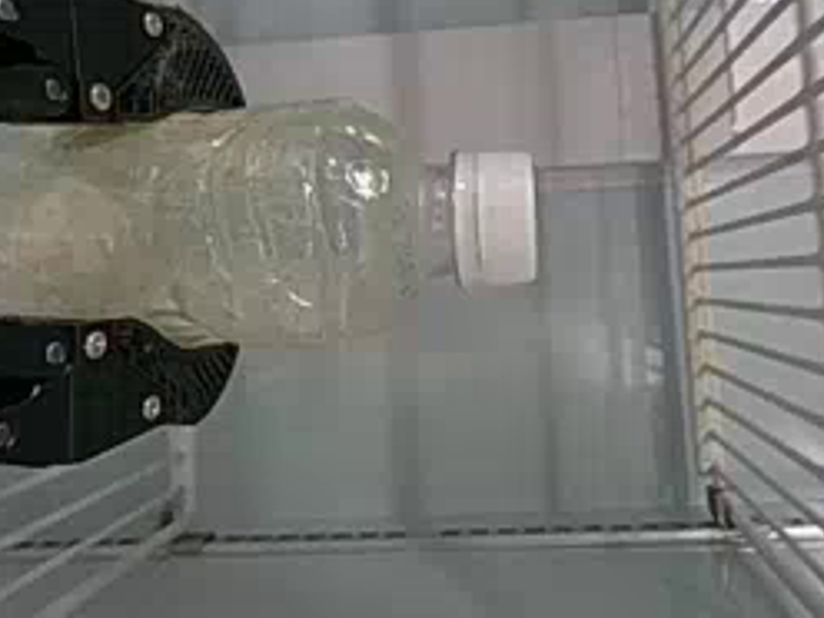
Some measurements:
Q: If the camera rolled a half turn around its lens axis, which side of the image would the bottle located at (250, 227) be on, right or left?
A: right
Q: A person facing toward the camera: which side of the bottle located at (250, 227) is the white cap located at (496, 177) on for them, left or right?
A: left
